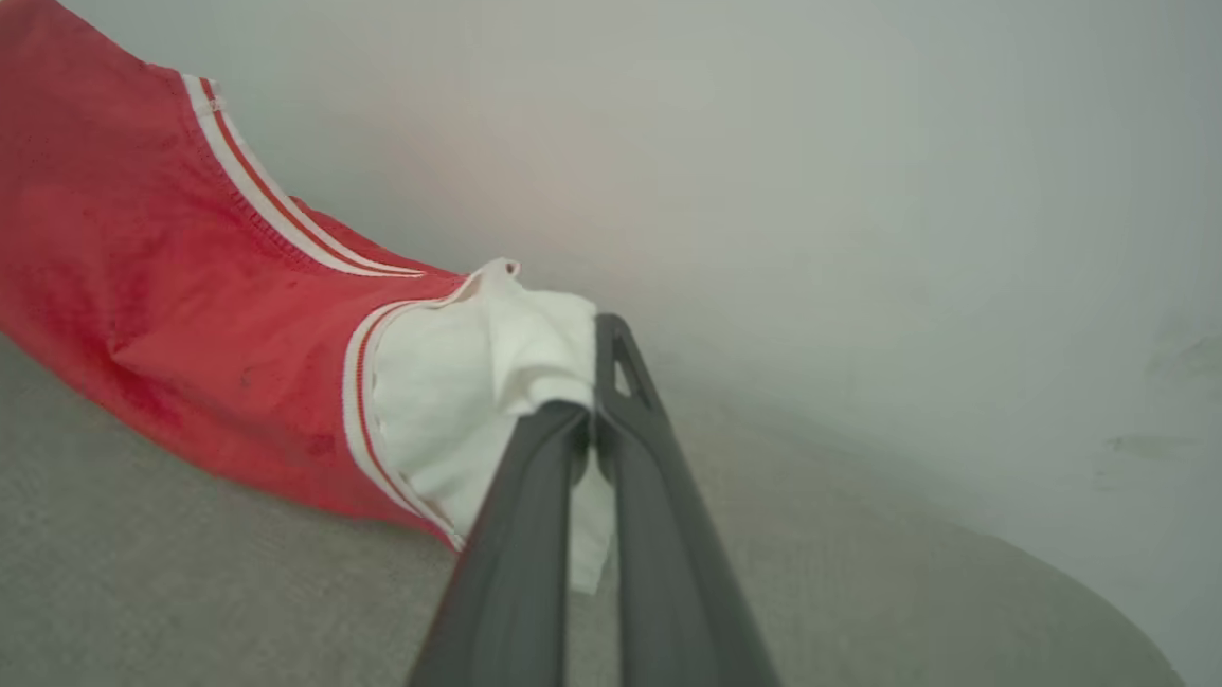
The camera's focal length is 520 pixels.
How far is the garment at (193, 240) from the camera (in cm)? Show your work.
True size ≈ 13.4 cm
Opposite edges: (84, 393), (253, 157)
Size in the image = √((253 − 84)² + (393 − 157)²) = 290 px
Depth = focal length × true size / size in the image = 520 × 13.4 / 290 = 24.0 cm
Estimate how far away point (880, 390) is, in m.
0.434
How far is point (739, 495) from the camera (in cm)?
28.0
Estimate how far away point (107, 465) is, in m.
0.206
